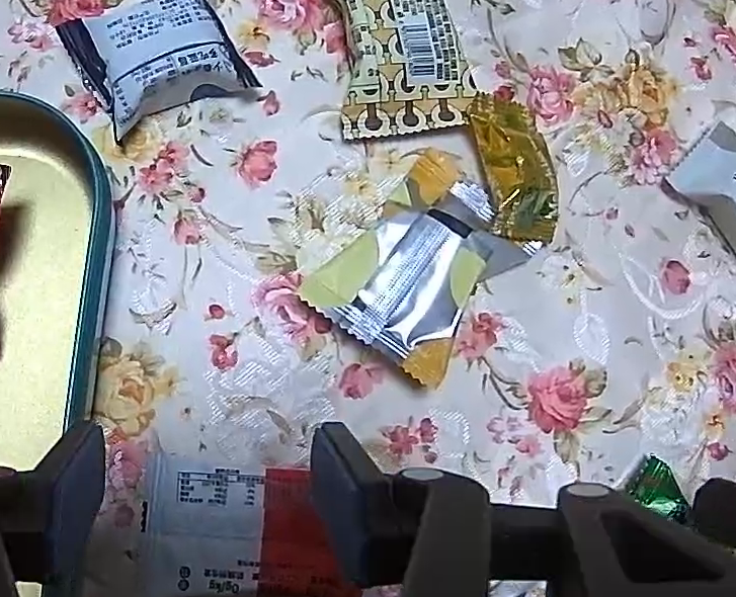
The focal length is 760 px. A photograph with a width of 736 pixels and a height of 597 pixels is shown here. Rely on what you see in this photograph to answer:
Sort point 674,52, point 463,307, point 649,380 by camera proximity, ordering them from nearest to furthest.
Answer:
point 463,307
point 649,380
point 674,52

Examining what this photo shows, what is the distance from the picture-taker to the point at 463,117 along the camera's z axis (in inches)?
10.12

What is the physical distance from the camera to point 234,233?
0.243m

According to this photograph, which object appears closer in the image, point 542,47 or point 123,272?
point 123,272

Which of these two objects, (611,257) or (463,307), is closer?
(463,307)

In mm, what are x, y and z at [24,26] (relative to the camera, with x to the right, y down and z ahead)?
(-123, -101, 244)

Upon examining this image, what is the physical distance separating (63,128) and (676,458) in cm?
23.5

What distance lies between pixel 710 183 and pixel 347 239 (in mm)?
138

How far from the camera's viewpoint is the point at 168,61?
227 mm

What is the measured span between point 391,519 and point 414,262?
13.7cm

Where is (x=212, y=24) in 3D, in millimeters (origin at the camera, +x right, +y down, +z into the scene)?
(-50, -91, 236)

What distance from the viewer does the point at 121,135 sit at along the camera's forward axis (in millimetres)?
233

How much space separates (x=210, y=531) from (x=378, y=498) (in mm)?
125

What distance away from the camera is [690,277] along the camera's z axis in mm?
267

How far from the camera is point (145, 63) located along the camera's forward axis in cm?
22.6

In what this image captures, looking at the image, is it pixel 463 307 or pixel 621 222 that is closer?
pixel 463 307

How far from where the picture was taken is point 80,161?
22.5 cm

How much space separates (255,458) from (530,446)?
0.295ft

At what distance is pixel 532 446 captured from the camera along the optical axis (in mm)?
244

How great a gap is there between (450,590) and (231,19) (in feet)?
0.763

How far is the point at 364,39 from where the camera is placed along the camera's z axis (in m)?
0.246

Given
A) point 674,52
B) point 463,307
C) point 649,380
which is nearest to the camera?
point 463,307

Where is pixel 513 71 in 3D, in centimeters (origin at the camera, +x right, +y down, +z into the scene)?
(5.7, -8.4, 27.4)
